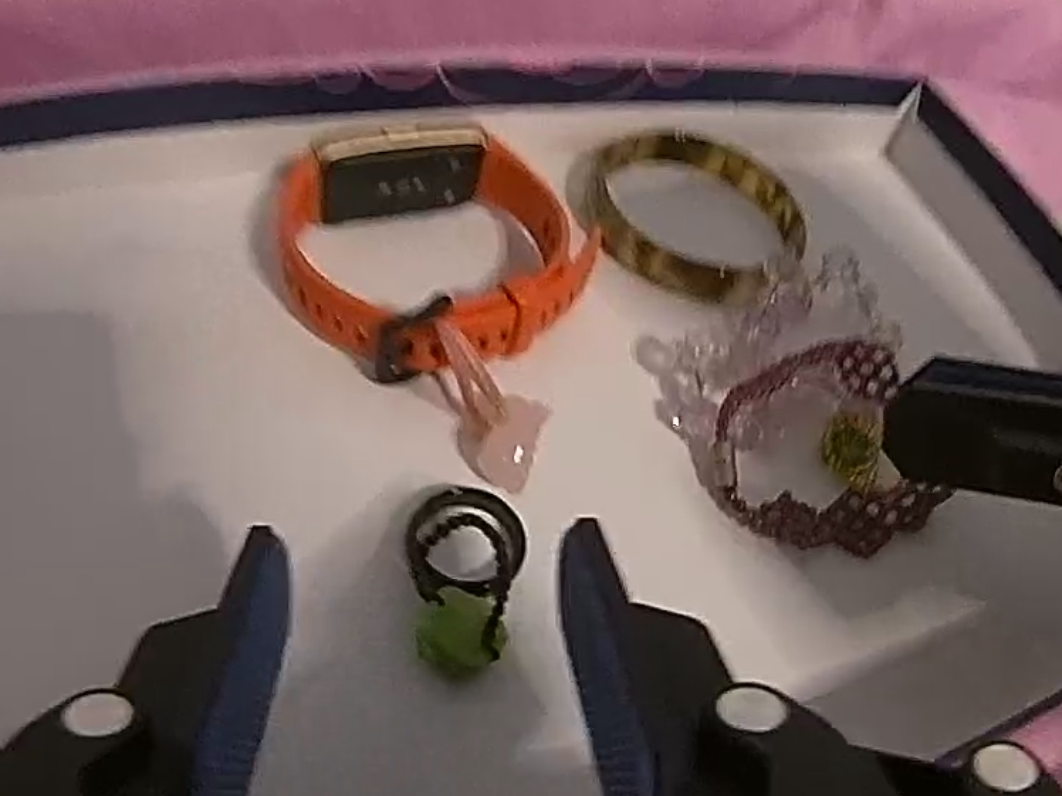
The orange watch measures 2.7 in across.
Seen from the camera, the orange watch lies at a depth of 8.1 in.
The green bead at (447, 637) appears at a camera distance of 5.4 in.
